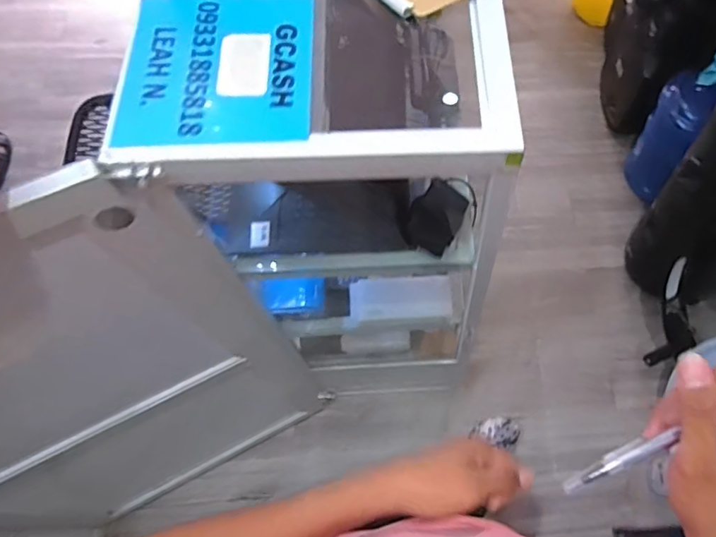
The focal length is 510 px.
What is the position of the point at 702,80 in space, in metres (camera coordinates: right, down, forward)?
(0.902, -0.495, 1.214)

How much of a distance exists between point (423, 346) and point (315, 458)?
498mm

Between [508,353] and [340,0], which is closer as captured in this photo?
[340,0]

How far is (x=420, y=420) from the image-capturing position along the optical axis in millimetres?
1422

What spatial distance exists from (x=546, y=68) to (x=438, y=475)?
1811 mm

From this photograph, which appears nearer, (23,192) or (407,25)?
(23,192)

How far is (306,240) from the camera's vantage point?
77.8cm

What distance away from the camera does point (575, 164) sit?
5.349ft

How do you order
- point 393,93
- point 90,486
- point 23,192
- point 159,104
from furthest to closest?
point 90,486 > point 393,93 > point 159,104 > point 23,192

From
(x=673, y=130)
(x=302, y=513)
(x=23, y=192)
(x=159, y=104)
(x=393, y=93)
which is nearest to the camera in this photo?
(x=302, y=513)

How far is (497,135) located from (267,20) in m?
0.294

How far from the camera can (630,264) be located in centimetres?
147.9

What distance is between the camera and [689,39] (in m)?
1.298

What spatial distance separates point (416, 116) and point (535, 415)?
3.100 ft

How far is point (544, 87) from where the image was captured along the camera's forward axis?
1.783 metres

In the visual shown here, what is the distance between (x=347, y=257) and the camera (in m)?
0.763

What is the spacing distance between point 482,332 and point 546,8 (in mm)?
1410

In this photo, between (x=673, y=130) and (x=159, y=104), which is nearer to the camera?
(x=159, y=104)

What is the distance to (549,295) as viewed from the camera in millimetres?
1441

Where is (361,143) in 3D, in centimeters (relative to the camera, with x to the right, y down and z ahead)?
(1.0, -12.6, 53.8)

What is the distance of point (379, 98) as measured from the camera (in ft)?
3.130

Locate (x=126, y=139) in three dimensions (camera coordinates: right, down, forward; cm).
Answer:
(-21.4, -12.4, 56.2)

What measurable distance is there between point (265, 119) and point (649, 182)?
53.51 inches
